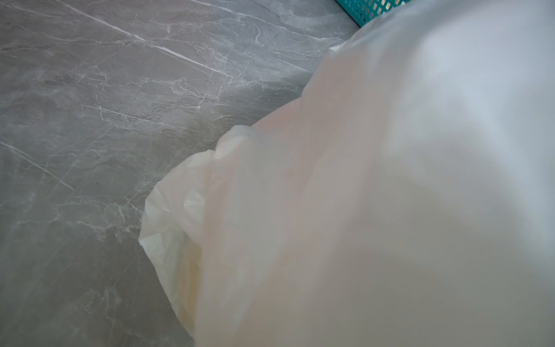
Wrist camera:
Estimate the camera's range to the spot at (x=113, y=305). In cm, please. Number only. 18.9
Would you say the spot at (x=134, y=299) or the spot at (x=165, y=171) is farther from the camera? spot at (x=165, y=171)
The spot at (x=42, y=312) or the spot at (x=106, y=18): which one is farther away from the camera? spot at (x=106, y=18)
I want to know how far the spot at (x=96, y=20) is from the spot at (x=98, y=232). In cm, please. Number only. 31.9
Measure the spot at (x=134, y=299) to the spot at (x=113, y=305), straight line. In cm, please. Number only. 1.9
